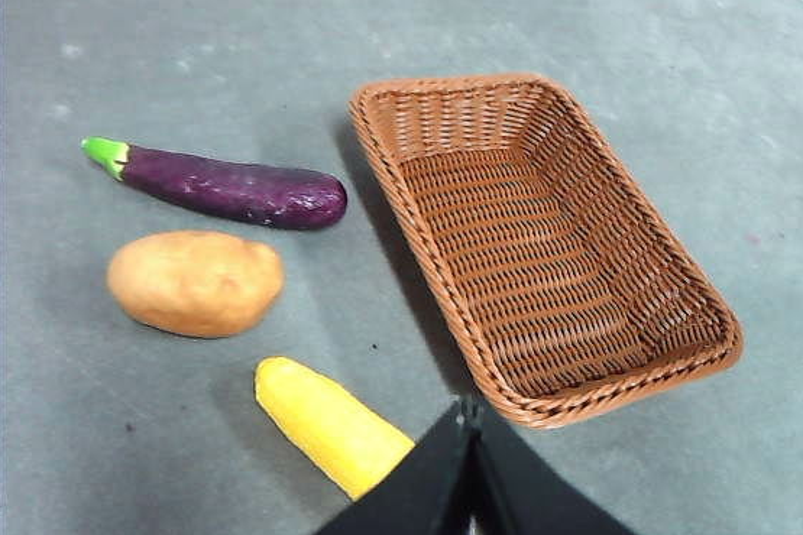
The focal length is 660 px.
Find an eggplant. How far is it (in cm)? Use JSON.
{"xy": [229, 190], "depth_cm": 43.6}
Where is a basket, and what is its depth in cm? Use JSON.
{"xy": [534, 256], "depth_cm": 51.0}
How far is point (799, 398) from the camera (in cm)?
50.3
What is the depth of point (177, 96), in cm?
51.8
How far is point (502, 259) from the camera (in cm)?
49.7
